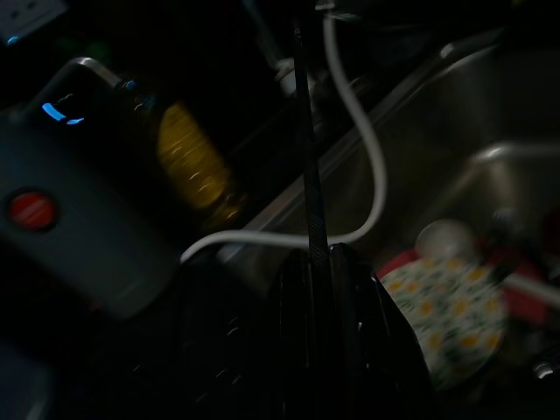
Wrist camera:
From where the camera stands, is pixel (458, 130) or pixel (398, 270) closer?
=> Pixel (398, 270)
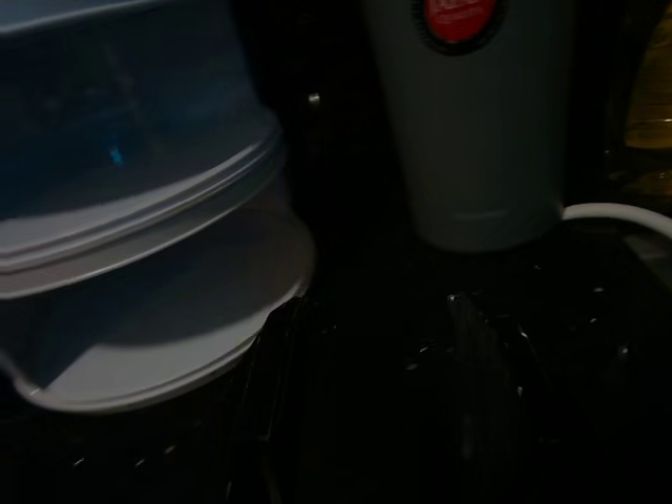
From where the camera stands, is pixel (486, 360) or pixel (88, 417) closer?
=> Pixel (486, 360)
